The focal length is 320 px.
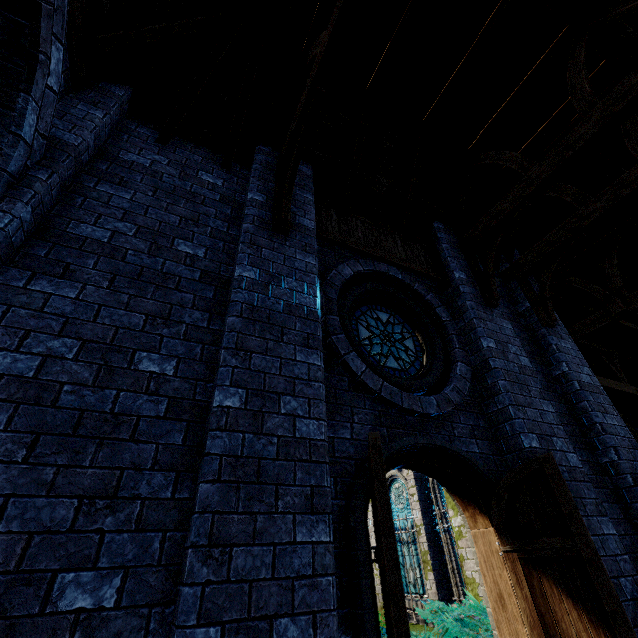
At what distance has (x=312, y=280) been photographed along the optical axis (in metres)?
3.97

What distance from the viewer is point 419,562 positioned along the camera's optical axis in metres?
11.4

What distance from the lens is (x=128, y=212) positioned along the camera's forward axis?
145 inches

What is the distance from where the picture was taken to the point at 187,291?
3426mm

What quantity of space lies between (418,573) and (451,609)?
7.15 meters

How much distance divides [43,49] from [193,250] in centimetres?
209

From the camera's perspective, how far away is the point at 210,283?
362 cm

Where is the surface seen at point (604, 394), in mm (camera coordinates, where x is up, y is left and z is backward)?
(-1346, -5106, -5703)

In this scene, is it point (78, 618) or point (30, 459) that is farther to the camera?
point (30, 459)

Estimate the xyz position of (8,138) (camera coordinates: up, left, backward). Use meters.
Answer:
(1.58, 2.71, -2.79)

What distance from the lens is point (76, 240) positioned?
3189 millimetres

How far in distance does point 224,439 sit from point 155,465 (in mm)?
547

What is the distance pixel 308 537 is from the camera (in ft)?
7.65

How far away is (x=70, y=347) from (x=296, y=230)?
9.49ft

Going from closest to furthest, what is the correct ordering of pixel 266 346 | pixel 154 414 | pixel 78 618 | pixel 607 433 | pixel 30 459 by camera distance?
pixel 78 618 < pixel 30 459 < pixel 154 414 < pixel 266 346 < pixel 607 433

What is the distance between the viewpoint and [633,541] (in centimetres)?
427

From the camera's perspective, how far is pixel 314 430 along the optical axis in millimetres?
2838

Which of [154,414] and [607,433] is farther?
[607,433]

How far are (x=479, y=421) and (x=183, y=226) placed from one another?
470cm

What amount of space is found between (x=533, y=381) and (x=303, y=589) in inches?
176

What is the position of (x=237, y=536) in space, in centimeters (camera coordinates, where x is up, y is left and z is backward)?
(-147, 55, -215)

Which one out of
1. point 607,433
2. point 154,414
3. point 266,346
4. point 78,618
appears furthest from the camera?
point 607,433

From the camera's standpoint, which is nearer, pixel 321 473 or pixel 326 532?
pixel 326 532
